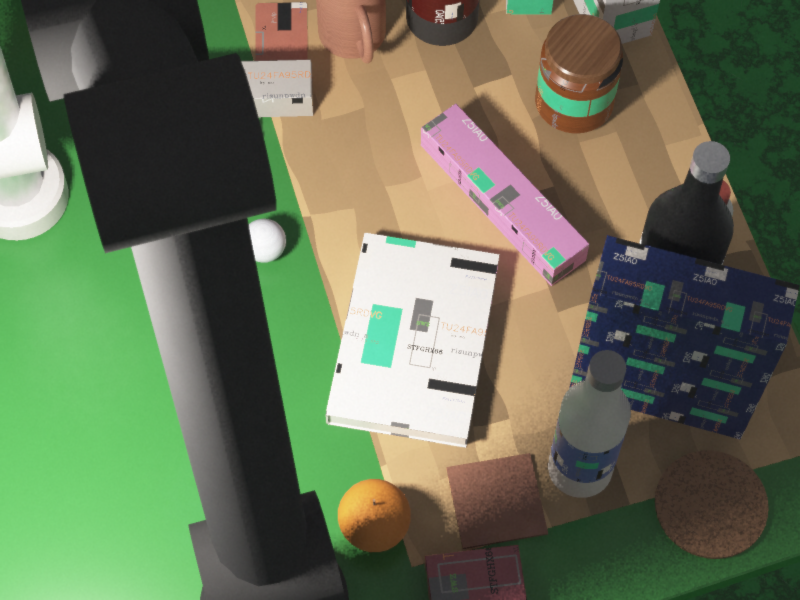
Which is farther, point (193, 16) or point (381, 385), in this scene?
point (381, 385)

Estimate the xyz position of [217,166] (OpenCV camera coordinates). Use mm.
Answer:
(-107, -79, 1051)

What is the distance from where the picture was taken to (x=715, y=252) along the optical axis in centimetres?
153.7

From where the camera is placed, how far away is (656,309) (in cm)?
148.4

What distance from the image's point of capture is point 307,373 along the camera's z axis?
169.4 cm

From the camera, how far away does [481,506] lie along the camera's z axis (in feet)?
5.355

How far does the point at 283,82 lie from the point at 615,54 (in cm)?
33.3

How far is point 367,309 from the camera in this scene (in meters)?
1.697

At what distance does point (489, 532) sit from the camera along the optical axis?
5.319 ft

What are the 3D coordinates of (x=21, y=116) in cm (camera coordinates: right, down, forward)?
(-34.8, -16.9, 164.0)

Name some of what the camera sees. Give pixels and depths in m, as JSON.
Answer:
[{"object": "ball", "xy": [267, 239], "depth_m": 1.711}, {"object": "card", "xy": [281, 31], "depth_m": 1.861}]

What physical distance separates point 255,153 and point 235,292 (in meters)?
0.133

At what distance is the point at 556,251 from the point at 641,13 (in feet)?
0.931

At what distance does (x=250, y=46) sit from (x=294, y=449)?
17.72 inches

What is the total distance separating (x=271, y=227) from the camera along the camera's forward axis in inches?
67.58

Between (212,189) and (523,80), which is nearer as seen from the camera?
(212,189)

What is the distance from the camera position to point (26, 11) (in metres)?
1.123

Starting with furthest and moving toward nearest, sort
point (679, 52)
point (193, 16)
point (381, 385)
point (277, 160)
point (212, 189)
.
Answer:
point (679, 52), point (277, 160), point (381, 385), point (193, 16), point (212, 189)
